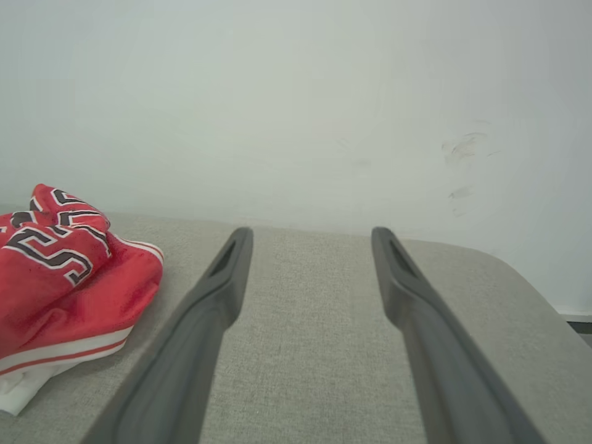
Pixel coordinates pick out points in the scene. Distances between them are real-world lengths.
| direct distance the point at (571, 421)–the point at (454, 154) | 46.6 cm. |
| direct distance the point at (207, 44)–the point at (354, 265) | 45.6 cm. |
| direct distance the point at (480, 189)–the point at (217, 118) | 53.8 cm. |
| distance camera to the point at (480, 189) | 58.8 cm. |
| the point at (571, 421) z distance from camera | 20.8 cm. |
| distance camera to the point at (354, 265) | 36.7 cm. |
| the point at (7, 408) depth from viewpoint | 19.4 cm. |
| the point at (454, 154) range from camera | 56.4 cm. |
